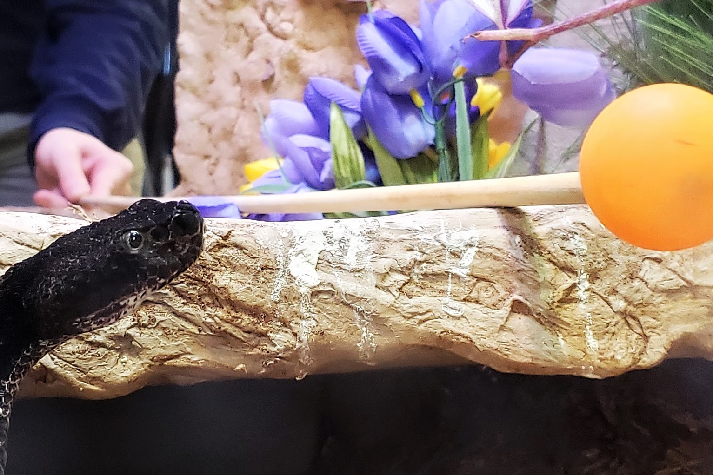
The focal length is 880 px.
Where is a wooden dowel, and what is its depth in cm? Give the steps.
Pixel: (403, 199)
Edge pixels: (83, 203), (581, 190)
Size in the image = sqrt((581 - 83)^2 + (203 - 190)^2) = 498 px
Real size ≈ 14.4 cm
Depth = focal length * real size / size in the image = 880 * 14.4 / 498 = 25.4 cm
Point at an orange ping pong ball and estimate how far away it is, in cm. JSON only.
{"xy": [666, 167], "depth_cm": 19.6}
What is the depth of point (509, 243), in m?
0.27
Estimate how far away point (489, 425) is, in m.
0.39
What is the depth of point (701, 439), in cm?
34.2
